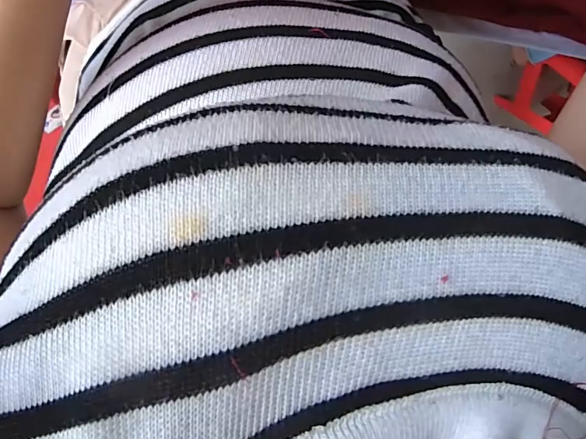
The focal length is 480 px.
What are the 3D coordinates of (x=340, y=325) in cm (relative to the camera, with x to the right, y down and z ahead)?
(1.2, 2.6, 11.6)

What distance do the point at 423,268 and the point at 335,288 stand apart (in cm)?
2.5

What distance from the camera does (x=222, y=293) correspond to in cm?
10.8

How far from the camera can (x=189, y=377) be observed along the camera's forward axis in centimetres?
10.4

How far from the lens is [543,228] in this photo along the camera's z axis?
0.131 m

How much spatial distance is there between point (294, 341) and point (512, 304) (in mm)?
65

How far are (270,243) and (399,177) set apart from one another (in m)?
0.041

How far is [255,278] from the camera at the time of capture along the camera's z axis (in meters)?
0.109

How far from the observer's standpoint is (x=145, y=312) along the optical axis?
10.5cm

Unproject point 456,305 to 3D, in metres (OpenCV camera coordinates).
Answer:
(0.044, 0.025, 0.125)

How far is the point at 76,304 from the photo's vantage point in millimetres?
106

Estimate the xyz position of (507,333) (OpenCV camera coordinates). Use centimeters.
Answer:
(6.3, 3.6, 12.9)

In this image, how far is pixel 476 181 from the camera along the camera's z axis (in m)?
0.132

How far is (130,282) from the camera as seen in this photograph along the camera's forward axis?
4.20 inches

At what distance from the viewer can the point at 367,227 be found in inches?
4.68

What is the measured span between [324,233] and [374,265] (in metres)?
0.015

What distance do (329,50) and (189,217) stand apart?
125mm
